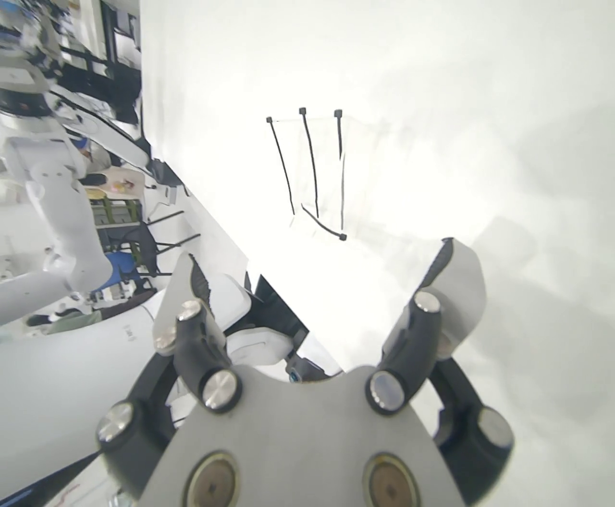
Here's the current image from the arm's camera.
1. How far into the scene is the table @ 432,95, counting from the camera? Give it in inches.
Its depth is about 5.8 in.
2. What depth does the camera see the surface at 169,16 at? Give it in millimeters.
Roughly 380 mm.
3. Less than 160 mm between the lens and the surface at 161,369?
Yes.
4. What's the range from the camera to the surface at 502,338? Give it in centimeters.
Somewhere near 14.2 cm.
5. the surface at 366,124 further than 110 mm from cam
Yes.
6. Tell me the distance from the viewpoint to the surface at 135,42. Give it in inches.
That's 74.0 in.
